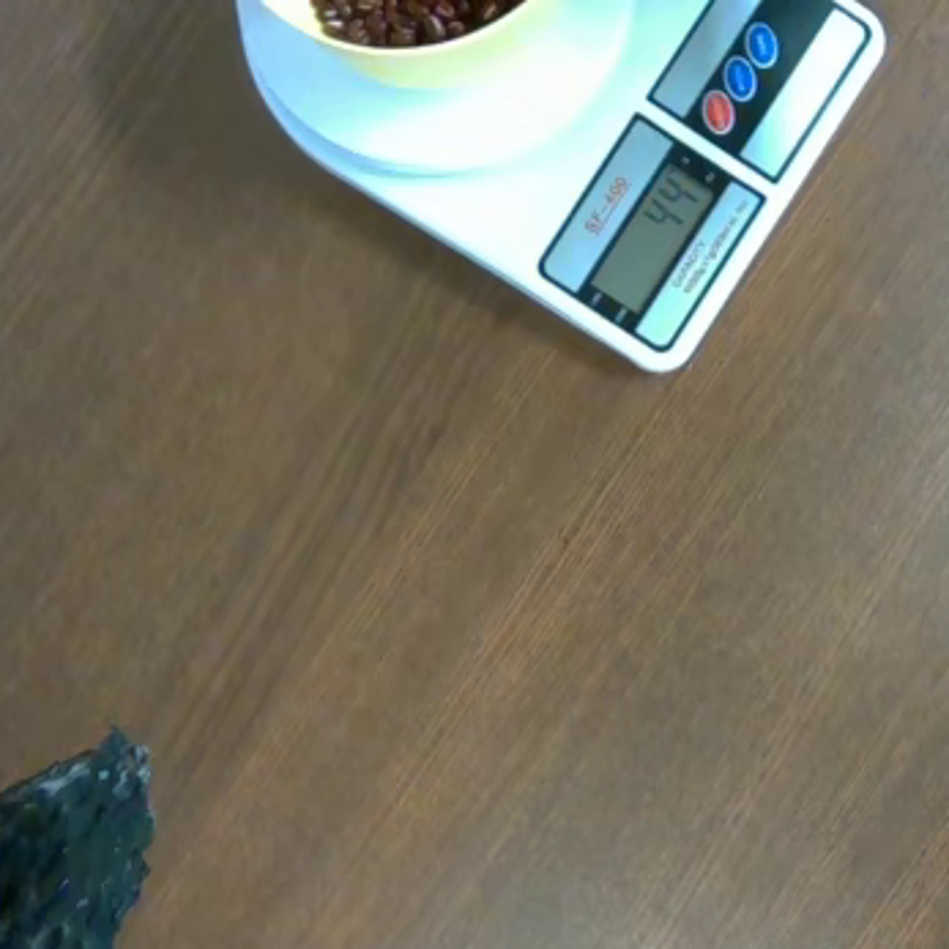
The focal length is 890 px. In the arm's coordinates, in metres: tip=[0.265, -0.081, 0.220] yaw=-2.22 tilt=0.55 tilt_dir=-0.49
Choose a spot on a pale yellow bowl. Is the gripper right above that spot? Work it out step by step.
Pale yellow bowl: at (436, 67)
Spot straight below the gripper: (628, 639)
Error right in the image ≈ -0.058 m
Error up in the image ≈ 0.179 m
Image right, in the arm's axes = (cos(yaw), sin(yaw)) = (cos(-2.22), sin(-2.22)) = (-0.605, -0.797)
Image up, in the arm's axes = (-sin(yaw), cos(yaw)) = (0.797, -0.605)
Move = error right · image right + error up · image up = -0.058 · (-0.605, -0.797) + 0.179 · (0.797, -0.605) = (0.178, -0.062) m
New position = tip + move = (0.265, -0.081) + (0.178, -0.062) = (0.443, -0.143) m
Length of the move = √(0.178² + (-0.062)²) = 0.188 m
Lined up (within 0.02 m)? 0.188 ≥ 0.02, so no
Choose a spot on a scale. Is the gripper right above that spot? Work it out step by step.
Scale: at (605, 168)
Spot straight below the gripper: (628, 639)
Error right in the image ≈ -0.009 m
Error up in the image ≈ 0.167 m
Image right, in the arm's axes = (cos(yaw), sin(yaw)) = (cos(-2.22), sin(-2.22)) = (-0.605, -0.797)
Image up, in the arm's axes = (-sin(yaw), cos(yaw)) = (0.797, -0.605)
Move = error right · image right + error up · image up = -0.009 · (-0.605, -0.797) + 0.167 · (0.797, -0.605) = (0.139, -0.094) m
New position = tip + move = (0.265, -0.081) + (0.139, -0.094) = (0.404, -0.175) m
Length of the move = √(0.139² + (-0.094)²) = 0.168 m
Lined up (within 0.02 m)? 0.168 ≥ 0.02, so no
